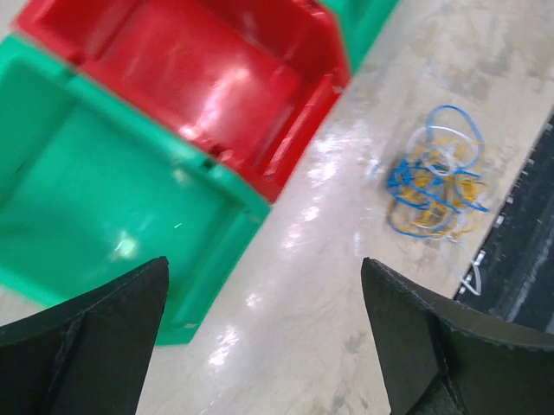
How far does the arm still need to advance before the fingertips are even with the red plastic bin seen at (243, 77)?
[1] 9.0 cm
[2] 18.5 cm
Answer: 2
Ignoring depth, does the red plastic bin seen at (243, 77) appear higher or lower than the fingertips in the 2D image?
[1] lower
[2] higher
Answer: 2
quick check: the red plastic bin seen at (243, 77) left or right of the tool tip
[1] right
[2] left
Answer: 2
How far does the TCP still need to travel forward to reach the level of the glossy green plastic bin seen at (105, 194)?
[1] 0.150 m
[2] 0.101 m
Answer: 2
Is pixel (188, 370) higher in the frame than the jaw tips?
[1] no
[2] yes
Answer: 1
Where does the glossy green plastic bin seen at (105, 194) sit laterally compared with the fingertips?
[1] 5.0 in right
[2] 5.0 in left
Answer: 2
